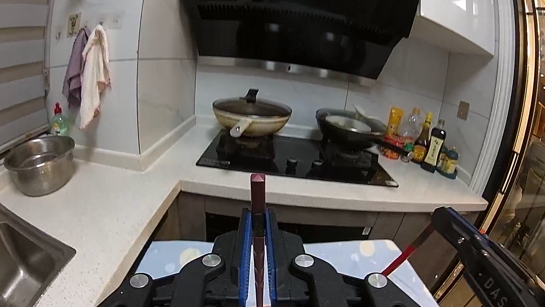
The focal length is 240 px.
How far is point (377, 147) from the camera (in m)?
1.199
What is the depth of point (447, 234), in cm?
12.1
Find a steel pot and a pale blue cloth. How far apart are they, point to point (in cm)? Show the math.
Steel pot: pixel (247, 115), depth ≈ 85.2 cm
Pale blue cloth: pixel (358, 259), depth ≈ 52.6 cm
Gap across the image ≈ 50.6 cm
Depth gap = 85.2 - 52.6 = 32.6 cm
Straight-line distance = √(gap across the image² + depth gap²) = √(50.6² + 32.6²) = 60.2 cm
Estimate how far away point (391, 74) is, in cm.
109.3
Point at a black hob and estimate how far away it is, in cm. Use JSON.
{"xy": [279, 155], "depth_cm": 96.1}
